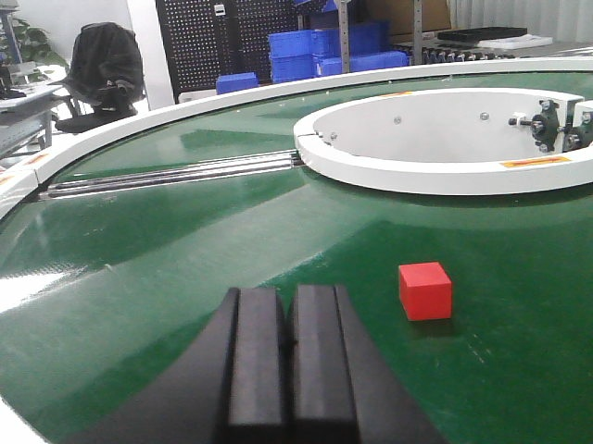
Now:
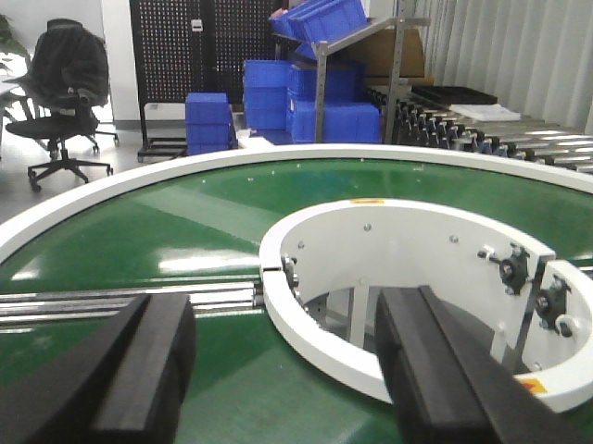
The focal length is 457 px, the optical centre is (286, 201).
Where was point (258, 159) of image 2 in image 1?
[287, 91]
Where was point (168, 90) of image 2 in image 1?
[199, 77]
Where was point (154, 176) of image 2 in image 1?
[192, 108]
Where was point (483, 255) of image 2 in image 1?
[513, 122]
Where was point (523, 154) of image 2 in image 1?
hidden
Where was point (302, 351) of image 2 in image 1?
[337, 175]
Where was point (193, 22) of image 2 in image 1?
[215, 7]
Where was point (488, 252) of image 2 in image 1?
[518, 117]
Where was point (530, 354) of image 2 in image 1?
hidden
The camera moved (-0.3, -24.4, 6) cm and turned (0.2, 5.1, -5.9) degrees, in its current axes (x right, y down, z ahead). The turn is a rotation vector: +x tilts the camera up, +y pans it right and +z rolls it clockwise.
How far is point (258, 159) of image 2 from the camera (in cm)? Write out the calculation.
Match in image 1: (287, 91)
Lens distortion: small
With the camera's turn undone = (287, 91) rotated by (-0.2, -5.1, 5.9) degrees = (258, 91)
Parallax in y = 91 − 159 = -68 px
Pixels from centre = 91 − 201 = -110 px
Depth = (focal length × move down − pixels from centre × move ahead) ÷ parallax = (457 × (-24.4) − (-110) × 6) ÷ (-68) = (-11150.8 − (-660)) ÷ (-68) = -10490.8 ÷ (-68) = 154.3 cm
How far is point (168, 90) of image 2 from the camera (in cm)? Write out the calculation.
Match in image 1: (199, 77)
Lens distortion: small
With the camera's turn undone = (199, 77) rotated by (-0.2, -5.1, 5.9) degrees = (170, 66)
Parallax in y = 66 − 90 = -24 px
Pixels from centre = 66 − 201 = -135 px
Depth = (focal length × move down − pixels from centre × move ahead) ÷ parallax = (457 × (-24.4) − (-135) × 6) ÷ (-24) = (-11150.8 − (-810)) ÷ (-24) = -10340.8 ÷ (-24) = 430.9 cm
